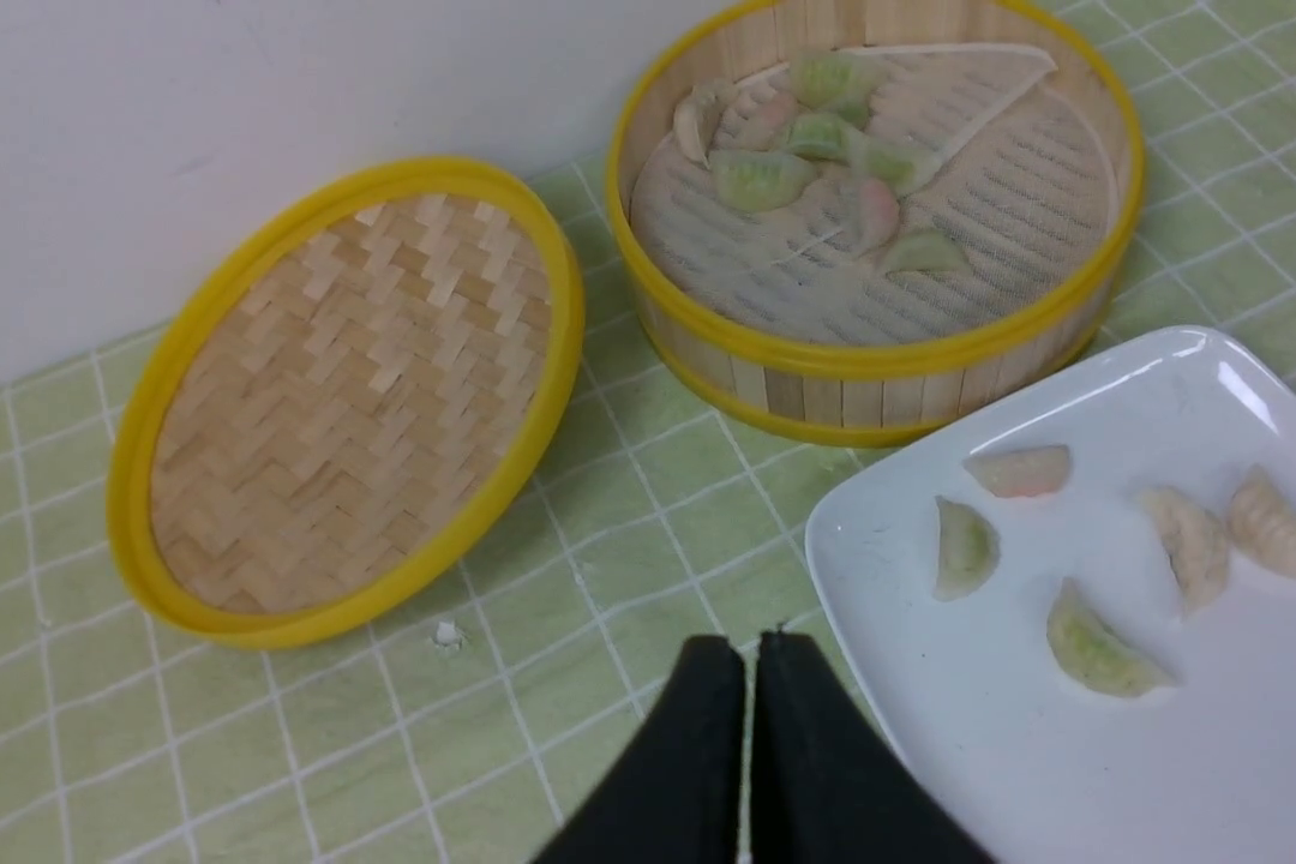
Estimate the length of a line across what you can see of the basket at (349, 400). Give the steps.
Real size ~ 25.8 cm
Edge pixels: (145, 606), (543, 207)
Apparent size = sqrt((543 - 145)**2 + (606 - 207)**2) = 564 px
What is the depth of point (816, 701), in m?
0.097
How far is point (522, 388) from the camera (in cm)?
47.8
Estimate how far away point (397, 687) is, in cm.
48.4
